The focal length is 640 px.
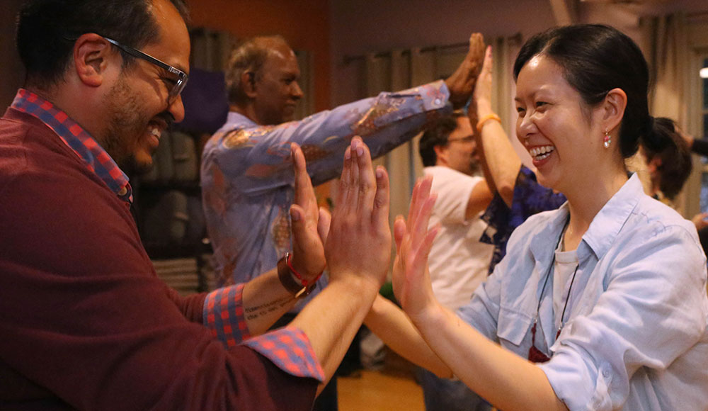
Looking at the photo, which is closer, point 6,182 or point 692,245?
point 6,182

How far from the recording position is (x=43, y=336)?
2.48ft

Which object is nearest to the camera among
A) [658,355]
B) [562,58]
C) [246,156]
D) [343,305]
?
[343,305]

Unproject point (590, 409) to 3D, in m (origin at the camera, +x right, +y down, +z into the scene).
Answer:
(0.40, 0.35, 1.08)

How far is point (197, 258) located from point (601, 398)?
375 centimetres

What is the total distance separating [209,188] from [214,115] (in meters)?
2.71

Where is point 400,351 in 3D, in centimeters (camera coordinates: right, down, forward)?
(11, 33, 147)

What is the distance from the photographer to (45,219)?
0.77m

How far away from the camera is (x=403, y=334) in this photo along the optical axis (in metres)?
1.44

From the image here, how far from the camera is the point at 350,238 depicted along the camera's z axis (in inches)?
39.8

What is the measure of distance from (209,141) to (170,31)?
1.08m

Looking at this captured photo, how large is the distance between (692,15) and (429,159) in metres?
3.11

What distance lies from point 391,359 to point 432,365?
375cm

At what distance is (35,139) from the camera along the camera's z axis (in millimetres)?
860

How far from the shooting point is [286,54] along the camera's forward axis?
2217 mm

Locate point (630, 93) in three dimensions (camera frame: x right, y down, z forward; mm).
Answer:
(592, -239, 1366)

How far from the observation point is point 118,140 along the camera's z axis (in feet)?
3.34

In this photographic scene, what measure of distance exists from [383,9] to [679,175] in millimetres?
3972

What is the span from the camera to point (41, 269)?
0.76 m

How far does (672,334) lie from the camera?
1114 millimetres

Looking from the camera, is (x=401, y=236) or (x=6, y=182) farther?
(x=401, y=236)

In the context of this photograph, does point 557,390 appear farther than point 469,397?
No

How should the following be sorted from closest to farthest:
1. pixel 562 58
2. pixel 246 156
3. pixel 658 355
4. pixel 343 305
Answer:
pixel 343 305
pixel 658 355
pixel 562 58
pixel 246 156
